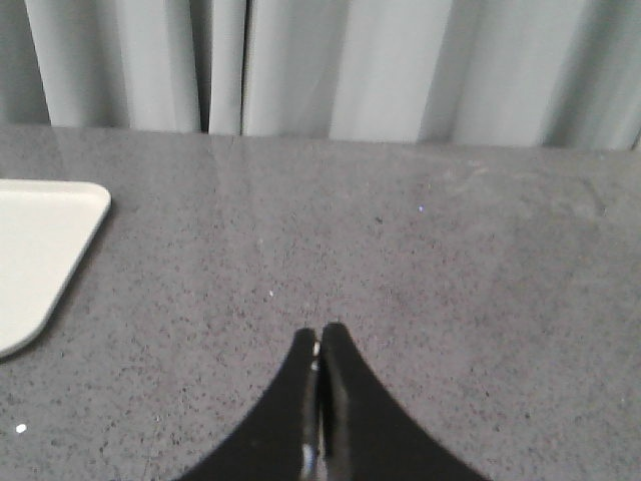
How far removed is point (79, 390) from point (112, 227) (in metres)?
0.18

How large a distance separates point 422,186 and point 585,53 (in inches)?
10.85

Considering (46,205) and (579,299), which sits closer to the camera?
(579,299)

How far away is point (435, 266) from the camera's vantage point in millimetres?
450

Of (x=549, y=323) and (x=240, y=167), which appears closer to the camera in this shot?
(x=549, y=323)

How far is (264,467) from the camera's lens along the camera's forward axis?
6.3 cm

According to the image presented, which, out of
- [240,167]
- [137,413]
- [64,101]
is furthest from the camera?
[64,101]

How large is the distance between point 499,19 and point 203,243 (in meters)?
0.44

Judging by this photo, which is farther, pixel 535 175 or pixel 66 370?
pixel 535 175

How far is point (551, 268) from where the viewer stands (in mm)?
459

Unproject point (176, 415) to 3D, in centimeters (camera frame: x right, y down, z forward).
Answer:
(-8.8, 11.7, 31.1)

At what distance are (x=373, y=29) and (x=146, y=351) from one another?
448mm

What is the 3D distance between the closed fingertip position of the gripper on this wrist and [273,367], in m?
0.24

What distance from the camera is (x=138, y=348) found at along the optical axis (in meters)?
0.35

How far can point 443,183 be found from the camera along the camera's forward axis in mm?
576

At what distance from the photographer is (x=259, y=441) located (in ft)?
0.23

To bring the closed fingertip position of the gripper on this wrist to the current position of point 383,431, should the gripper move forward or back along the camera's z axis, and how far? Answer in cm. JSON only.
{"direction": "back", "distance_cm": 4.5}

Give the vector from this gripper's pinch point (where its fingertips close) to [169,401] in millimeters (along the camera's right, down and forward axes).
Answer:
(-98, 79, 202)

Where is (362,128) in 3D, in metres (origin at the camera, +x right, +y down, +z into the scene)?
(0.060, -0.136, 0.669)

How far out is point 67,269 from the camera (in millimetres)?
394

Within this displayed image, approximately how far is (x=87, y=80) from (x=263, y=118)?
221mm

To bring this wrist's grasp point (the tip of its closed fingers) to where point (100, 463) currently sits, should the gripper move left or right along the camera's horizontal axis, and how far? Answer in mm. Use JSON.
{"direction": "left", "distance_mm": 126}

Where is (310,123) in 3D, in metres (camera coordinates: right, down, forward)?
(-0.009, -0.143, 0.669)

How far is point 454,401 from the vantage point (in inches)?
13.13

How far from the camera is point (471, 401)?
1.097 feet

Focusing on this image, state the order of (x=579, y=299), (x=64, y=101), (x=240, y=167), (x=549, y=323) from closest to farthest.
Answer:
(x=549, y=323)
(x=579, y=299)
(x=240, y=167)
(x=64, y=101)

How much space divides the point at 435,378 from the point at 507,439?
5.8cm
